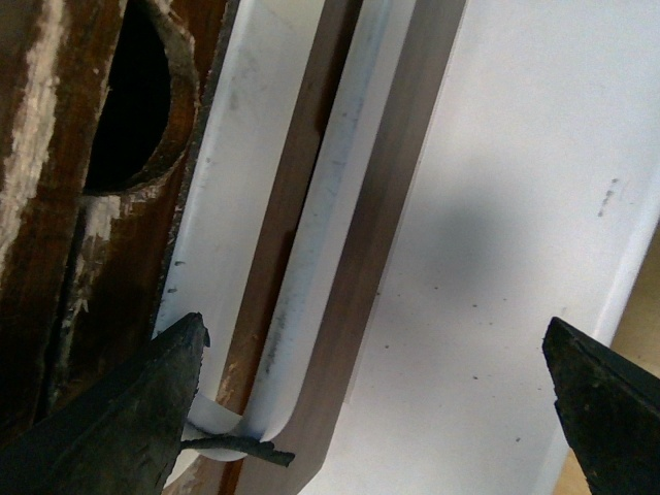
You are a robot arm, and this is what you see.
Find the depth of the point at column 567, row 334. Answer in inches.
3.6 inches.

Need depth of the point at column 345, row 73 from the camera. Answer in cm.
9.2 centimetres.

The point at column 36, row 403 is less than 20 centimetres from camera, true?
Yes.

